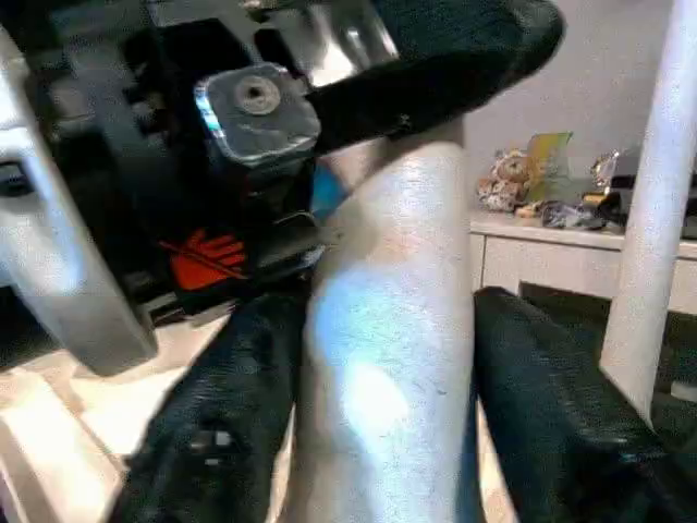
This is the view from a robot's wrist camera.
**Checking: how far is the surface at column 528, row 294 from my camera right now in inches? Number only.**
27.3

